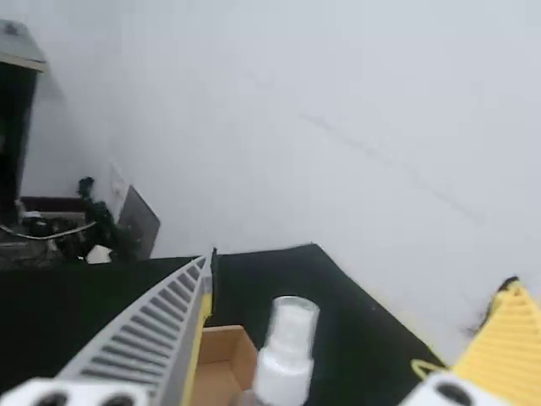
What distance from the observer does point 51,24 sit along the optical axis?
1.43 meters

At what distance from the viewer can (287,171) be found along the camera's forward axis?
0.94 metres

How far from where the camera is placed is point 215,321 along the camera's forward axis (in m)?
0.53

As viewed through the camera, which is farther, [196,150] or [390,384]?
[196,150]

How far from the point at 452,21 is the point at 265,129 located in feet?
1.59

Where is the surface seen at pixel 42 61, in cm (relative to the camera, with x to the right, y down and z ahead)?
(-80.9, -50.7, 143.0)

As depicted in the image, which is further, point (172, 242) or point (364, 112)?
point (172, 242)

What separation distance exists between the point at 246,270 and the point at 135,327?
588mm

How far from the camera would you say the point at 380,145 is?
75.8 centimetres

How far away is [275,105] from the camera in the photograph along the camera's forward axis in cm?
97.4

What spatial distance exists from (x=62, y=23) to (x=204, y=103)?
714mm

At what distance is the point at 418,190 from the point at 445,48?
0.815 ft

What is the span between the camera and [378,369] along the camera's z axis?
576 mm

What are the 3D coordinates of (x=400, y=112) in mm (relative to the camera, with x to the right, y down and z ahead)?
(263, -161, 728)

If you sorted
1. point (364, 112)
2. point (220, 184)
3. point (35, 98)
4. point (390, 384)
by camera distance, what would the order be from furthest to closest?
point (35, 98) > point (220, 184) > point (364, 112) > point (390, 384)

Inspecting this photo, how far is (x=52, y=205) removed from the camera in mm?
1744

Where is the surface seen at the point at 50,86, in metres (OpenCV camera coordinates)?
(-0.840, -0.444, 1.540)

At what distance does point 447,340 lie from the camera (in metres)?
0.65

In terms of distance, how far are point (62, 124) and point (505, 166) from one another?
5.314ft

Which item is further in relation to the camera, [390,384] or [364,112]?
[364,112]

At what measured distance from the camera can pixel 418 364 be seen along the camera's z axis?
0.63 meters

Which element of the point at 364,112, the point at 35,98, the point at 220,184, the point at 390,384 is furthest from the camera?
the point at 35,98

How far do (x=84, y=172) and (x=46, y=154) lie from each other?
0.17m
